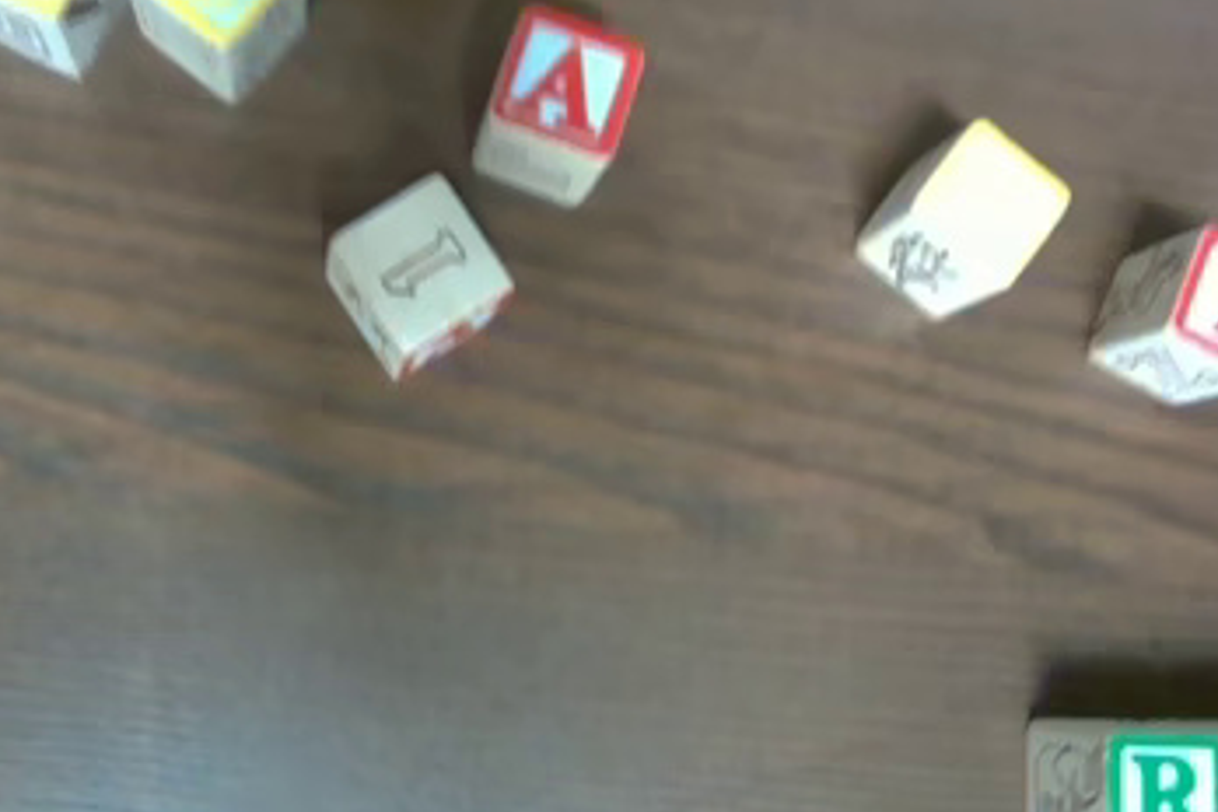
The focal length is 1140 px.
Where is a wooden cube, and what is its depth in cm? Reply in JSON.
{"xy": [568, 78], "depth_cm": 25.2}
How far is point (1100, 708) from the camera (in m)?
0.287
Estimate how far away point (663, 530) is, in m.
0.277
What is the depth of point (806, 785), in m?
0.276
